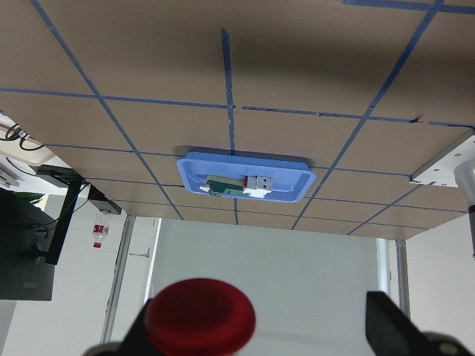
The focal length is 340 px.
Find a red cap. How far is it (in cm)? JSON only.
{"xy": [200, 317], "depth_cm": 12.2}
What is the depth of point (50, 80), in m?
0.584
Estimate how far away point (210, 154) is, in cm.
81.0
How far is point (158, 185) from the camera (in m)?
1.079
